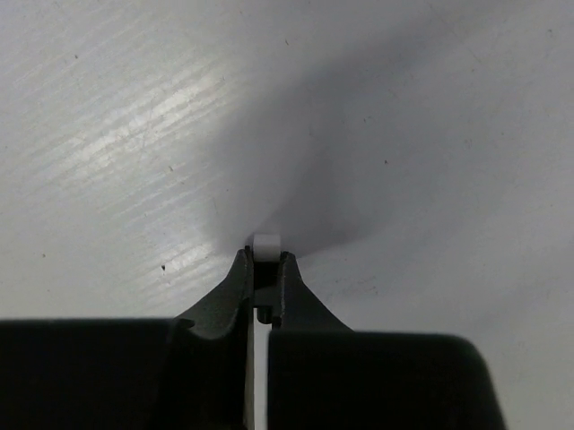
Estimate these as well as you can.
What's the range from the camera to the spot at pixel (18, 165)? -> 13.1 cm.
Along the optical axis, what's the offset from the spot at pixel (292, 44) to the spot at pixel (369, 319)? -> 5.3 cm.
what depth is the spot at pixel (160, 237) at -> 14.7 cm.
